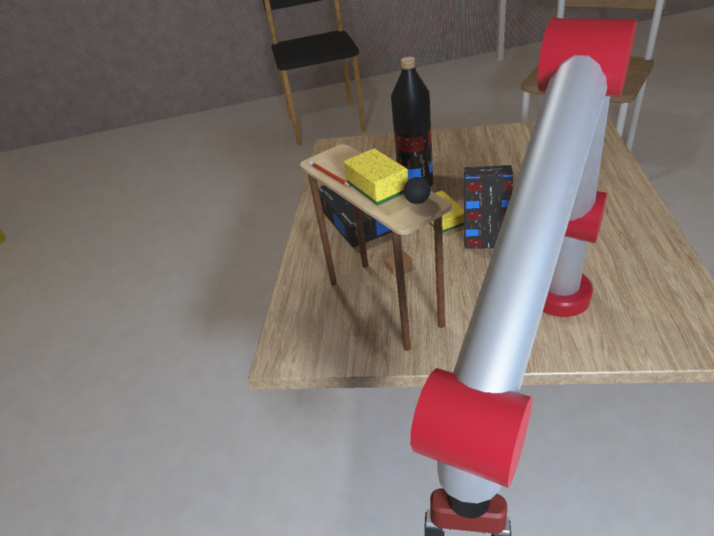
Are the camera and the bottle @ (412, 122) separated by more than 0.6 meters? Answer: yes
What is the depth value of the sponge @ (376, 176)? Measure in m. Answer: 0.80 meters
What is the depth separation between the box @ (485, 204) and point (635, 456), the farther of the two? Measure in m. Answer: 0.37 meters
